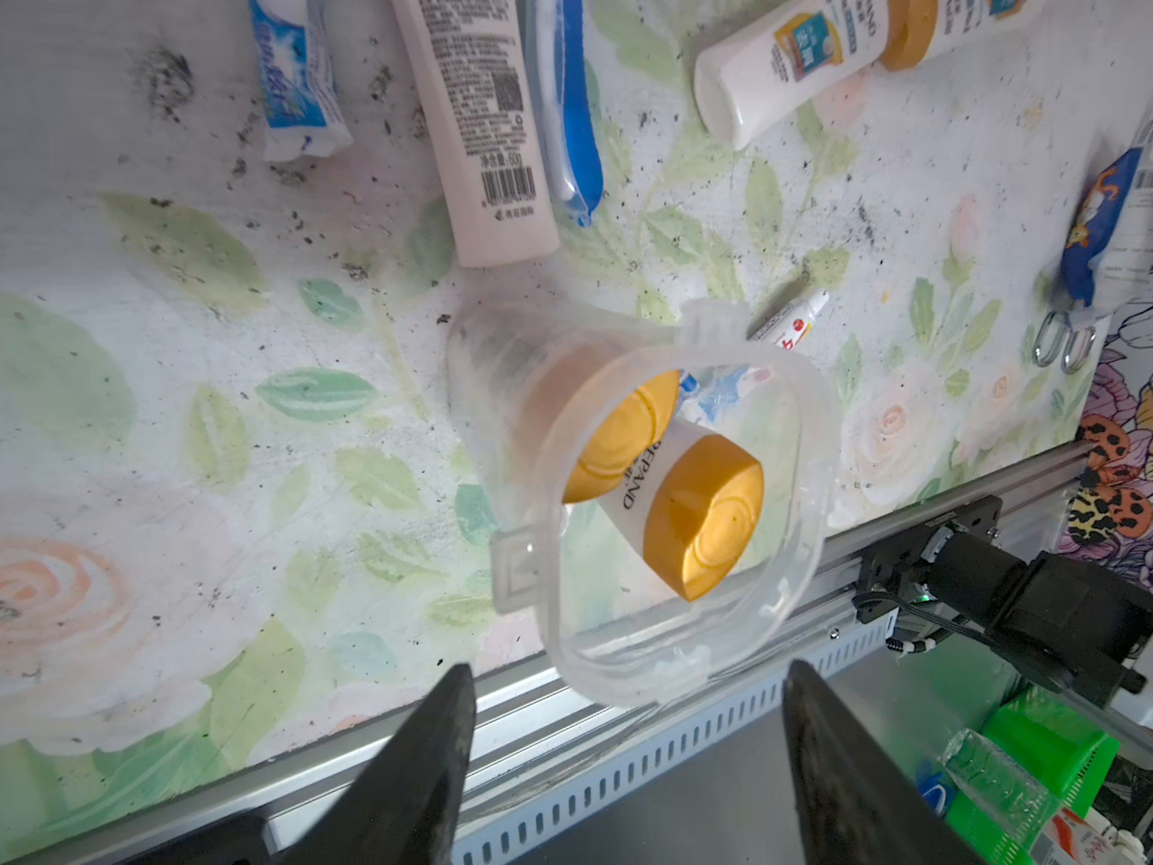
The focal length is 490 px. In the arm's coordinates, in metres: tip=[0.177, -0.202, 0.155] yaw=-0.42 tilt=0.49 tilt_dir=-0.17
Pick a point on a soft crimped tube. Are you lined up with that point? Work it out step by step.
Soft crimped tube: pixel (306, 130)
Where the gripper would land: (484, 434)
Gap right in the image: about -0.045 m
Gap up in the image: about 0.107 m
Image right, in the arm's axes = (cos(yaw), sin(yaw)) = (cos(-0.42), sin(-0.42)) = (0.913, -0.408)
Image up, in the arm's axes = (-sin(yaw), cos(yaw)) = (0.408, 0.913)
Move = gap right * image right + gap up * image up = -0.045 * (0.913, -0.408) + 0.107 * (0.408, 0.913) = (0.003, 0.116) m
New position = tip + move = (0.177, -0.202) + (0.003, 0.116) = (0.180, -0.086) m
Length of the move = sqrt(0.003^2 + 0.116^2) = 0.116 m
Lined up (within 0.02 m)? 0.116 >= 0.02, so no
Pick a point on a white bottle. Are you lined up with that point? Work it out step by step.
White bottle: pixel (460, 37)
Where the gripper would land: (484, 434)
Gap right in the image: about 0.002 m
Gap up in the image: about 0.133 m
Image right, in the arm's axes = (cos(yaw), sin(yaw)) = (cos(-0.42), sin(-0.42)) = (0.913, -0.408)
Image up, in the arm's axes = (-sin(yaw), cos(yaw)) = (0.408, 0.913)
Move = gap right * image right + gap up * image up = 0.002 * (0.913, -0.408) + 0.133 * (0.408, 0.913) = (0.056, 0.121) m
New position = tip + move = (0.177, -0.202) + (0.056, 0.121) = (0.233, -0.081) m
Length of the move = sqrt(0.056^2 + 0.121^2) = 0.133 m
Lined up (within 0.02 m)? 0.133 >= 0.02, so no
